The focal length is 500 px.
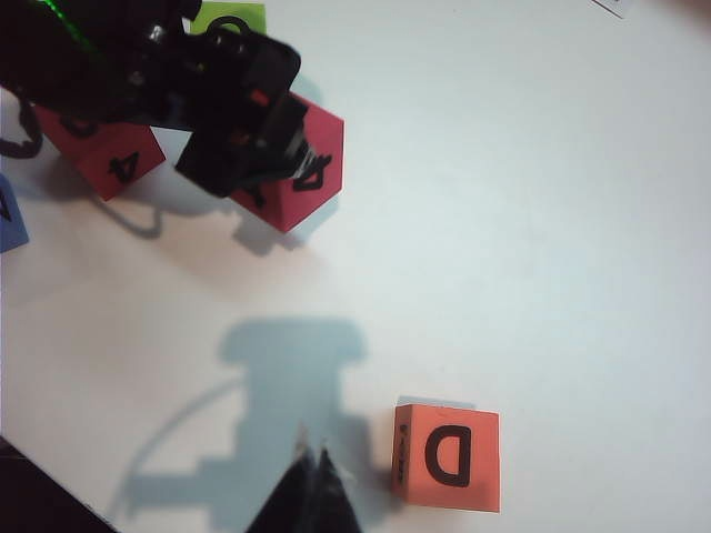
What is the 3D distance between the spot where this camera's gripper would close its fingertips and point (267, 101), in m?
0.113

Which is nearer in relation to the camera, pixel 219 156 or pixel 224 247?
pixel 219 156

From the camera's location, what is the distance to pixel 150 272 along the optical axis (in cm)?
33.6

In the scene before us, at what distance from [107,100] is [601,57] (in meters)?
0.412

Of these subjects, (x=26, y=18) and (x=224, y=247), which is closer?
(x=26, y=18)

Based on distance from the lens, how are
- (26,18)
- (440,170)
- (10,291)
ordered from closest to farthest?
(26,18) < (10,291) < (440,170)

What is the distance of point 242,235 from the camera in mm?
351

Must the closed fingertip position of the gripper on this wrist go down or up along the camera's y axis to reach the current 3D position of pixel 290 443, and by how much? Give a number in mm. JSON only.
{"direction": "down", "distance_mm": 74}

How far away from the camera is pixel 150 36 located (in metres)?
0.169

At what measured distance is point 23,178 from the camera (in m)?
0.345

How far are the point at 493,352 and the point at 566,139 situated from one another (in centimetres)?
18.7

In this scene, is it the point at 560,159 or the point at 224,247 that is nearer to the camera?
the point at 224,247

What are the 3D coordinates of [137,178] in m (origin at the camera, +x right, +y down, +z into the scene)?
(-0.156, -0.060, 0.351)

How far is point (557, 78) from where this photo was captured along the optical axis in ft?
1.392

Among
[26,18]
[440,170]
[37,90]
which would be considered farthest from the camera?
[440,170]

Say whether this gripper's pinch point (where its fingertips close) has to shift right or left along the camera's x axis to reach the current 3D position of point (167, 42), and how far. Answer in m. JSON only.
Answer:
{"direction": "left", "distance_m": 0.057}

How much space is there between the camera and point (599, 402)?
0.346 m

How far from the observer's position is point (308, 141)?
25.4 centimetres

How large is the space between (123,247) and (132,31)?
20.5 cm

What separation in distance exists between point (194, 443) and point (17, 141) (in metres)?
0.242

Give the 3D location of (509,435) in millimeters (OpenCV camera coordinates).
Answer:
(97, 112, 332)

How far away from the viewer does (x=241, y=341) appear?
0.330m

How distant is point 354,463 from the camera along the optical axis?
1.036 ft

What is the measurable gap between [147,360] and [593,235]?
328 mm

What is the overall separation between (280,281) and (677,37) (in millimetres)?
417

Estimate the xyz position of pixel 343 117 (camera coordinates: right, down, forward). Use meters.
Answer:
(-0.014, -0.114, 0.389)

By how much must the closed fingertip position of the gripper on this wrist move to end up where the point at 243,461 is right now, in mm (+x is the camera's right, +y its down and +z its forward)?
(-63, 82, 213)
